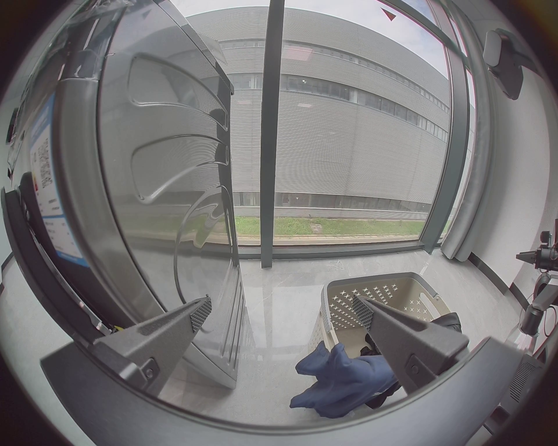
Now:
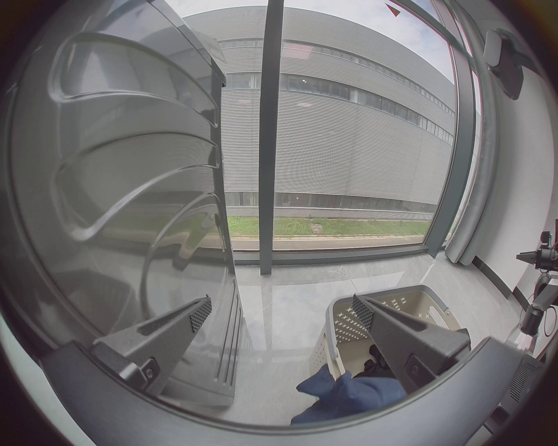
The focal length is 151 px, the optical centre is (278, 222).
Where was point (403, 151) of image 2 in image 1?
[397, 151]
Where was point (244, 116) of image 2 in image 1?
[244, 117]
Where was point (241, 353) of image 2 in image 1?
[243, 339]
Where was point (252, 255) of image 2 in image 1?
[253, 249]
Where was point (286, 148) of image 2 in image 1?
[286, 149]
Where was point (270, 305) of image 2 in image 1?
[270, 295]
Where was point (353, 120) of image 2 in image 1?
[348, 122]
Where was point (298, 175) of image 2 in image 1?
[297, 174]
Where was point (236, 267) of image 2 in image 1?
[240, 261]
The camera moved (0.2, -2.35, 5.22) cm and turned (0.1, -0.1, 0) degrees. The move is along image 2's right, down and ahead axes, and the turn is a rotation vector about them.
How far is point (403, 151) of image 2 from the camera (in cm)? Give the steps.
In image 1: (397, 151)
Lens distortion: too large to triangulate
Depth ≈ 72.0 cm
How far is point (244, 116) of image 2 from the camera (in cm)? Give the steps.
In image 1: (244, 117)
Lens distortion: too large to triangulate
Depth ≈ 58.5 cm
